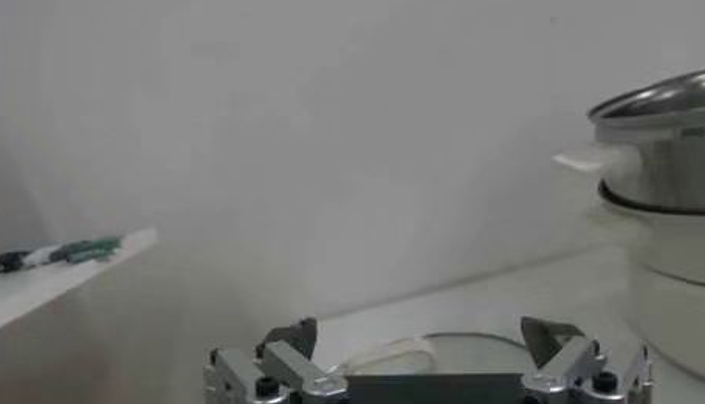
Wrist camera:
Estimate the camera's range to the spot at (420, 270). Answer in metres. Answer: 0.742 metres
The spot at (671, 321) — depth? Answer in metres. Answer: 0.383 metres
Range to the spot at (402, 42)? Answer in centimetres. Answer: 67.8 centimetres
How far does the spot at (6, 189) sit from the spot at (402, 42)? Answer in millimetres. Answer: 612 millimetres
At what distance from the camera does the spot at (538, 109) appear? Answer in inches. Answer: 26.6 inches
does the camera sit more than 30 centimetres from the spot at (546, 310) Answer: yes
